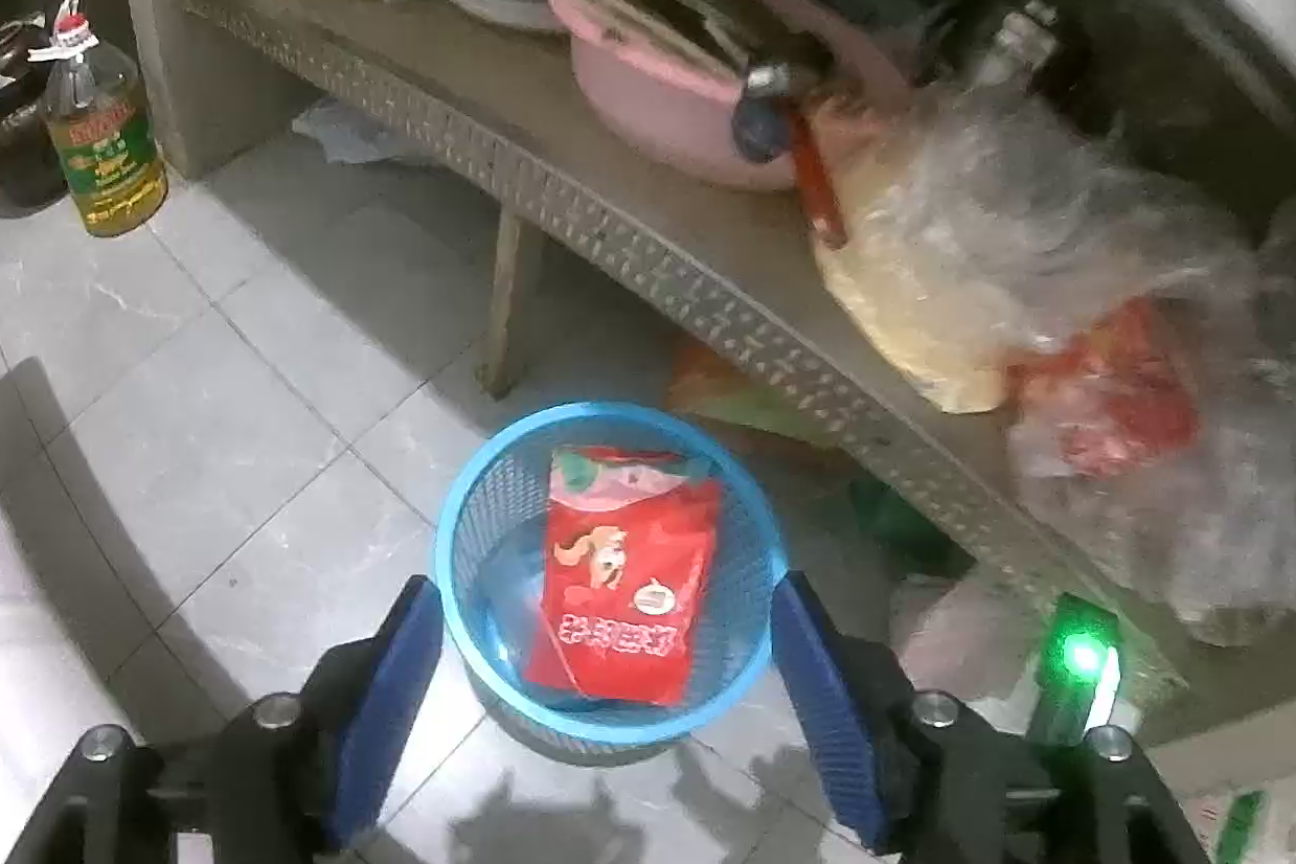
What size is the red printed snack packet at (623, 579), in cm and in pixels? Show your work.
Actual span: about 20.0 cm
Endpoints: (609, 698), (639, 453)
Span in the image = sqrt((639 - 609)^2 + (698 - 453)^2) = 247 px
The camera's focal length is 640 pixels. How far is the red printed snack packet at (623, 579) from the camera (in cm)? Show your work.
Depth = focal length * actual span / span in the image = 640 * 20.0 / 247 = 51.8 cm
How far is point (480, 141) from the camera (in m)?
0.431
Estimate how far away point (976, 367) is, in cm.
34.5
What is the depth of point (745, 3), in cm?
38.1
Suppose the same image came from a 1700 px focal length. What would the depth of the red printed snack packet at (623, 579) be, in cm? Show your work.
Depth = focal length * actual span / span in the image = 1700 * 20.0 / 247 = 137.7 cm
